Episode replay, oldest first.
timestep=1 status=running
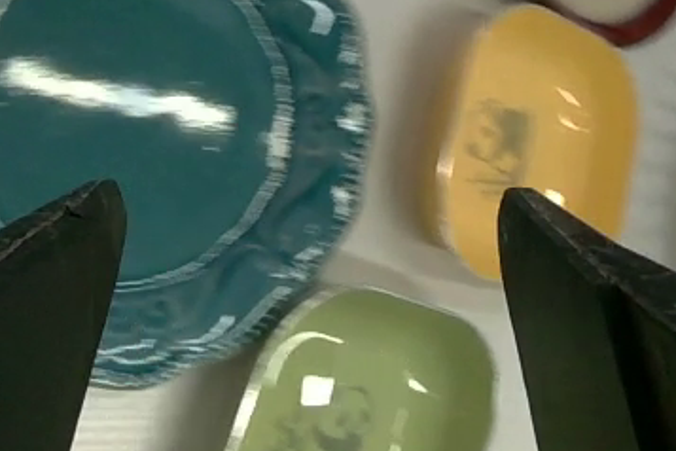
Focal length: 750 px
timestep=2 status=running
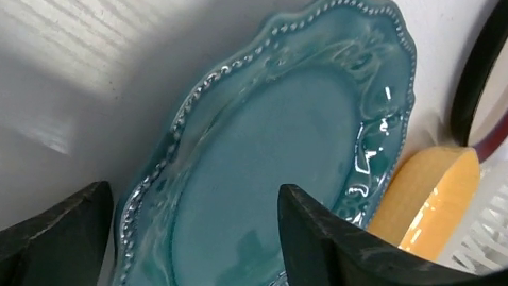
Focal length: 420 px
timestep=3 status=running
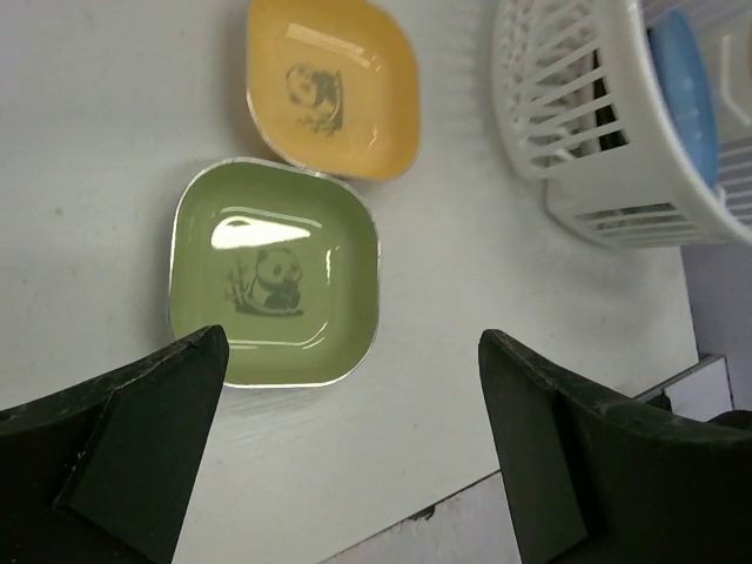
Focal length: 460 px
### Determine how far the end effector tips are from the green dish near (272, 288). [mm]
~190 mm.

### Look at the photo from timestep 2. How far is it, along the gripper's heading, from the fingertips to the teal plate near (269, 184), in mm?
~36 mm.

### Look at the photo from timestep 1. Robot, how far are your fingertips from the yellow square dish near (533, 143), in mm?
~303 mm.

